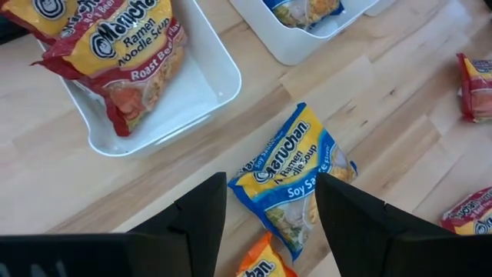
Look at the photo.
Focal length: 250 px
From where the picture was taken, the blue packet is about 26.5 centimetres away.
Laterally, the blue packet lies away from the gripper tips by 4.0 centimetres to the right.
